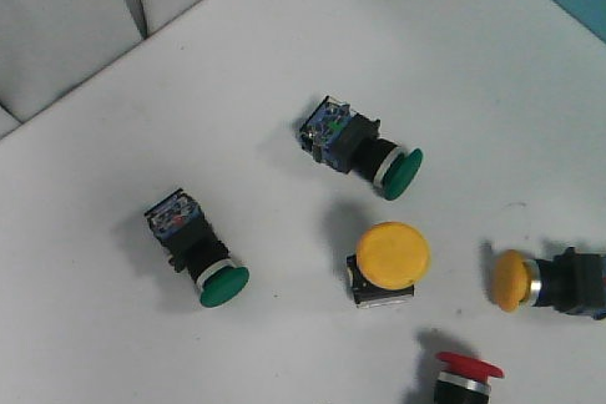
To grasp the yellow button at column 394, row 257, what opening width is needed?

39 millimetres

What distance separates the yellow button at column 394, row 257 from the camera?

332 millimetres

